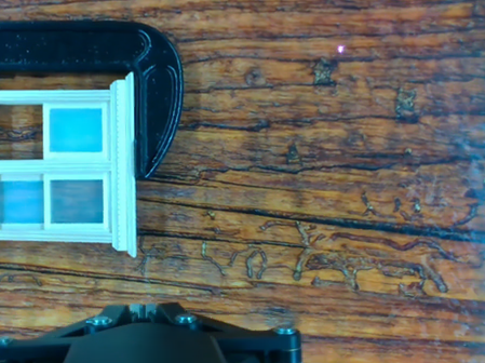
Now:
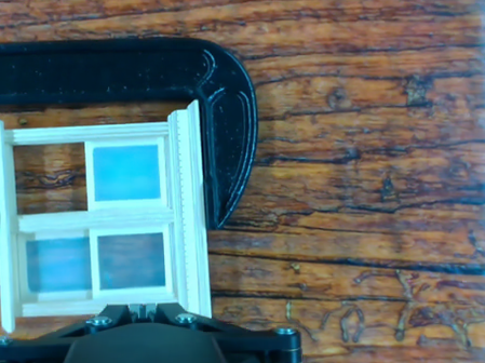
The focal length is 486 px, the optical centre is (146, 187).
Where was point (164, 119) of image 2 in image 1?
[107, 87]
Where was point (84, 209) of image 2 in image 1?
[41, 157]
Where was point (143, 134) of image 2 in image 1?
[89, 99]
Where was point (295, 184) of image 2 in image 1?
[215, 146]
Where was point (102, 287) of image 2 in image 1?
[52, 221]
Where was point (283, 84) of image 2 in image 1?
[209, 63]
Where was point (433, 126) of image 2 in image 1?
[336, 103]
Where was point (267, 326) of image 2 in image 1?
[185, 261]
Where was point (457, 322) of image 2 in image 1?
[348, 268]
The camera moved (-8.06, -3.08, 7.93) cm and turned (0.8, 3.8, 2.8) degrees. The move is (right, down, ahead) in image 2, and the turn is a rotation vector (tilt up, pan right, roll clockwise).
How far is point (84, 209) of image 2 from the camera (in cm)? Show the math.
Match in image 1: (41, 157)
Lens distortion: small
Corrected for the turn = (41, 157) rotated by (-0.8, -3.8, -2.8) degrees = (6, 169)
Shift in x = 6 − 84 = -78 px
Pixels from centre = 6 − 146 = -140 px
Depth = (focal length × move right − pixels from centre × move ahead) ÷ shift = (486 × (-8.06) − (-140) × 7.93) ÷ (-78) = (-3917.16 − (-1110.2)) ÷ (-78) = -2806.96 ÷ (-78) = 36.0 cm
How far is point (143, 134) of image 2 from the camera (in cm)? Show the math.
Match in image 1: (89, 99)
Lens distortion: small
Corrected for the turn = (89, 99) rotated by (-0.8, -3.8, -2.8) degrees = (52, 109)
Shift in x = 52 − 143 = -91 px
Pixels from centre = 52 − 146 = -94 px
Depth = (focal length × move right − pixels from centre × move ahead) ÷ shift = (486 × (-8.06) − (-94) × 7.93) ÷ (-91) = (-3917.16 − (-745.42)) ÷ (-91) = -3171.74 ÷ (-91) = 34.9 cm
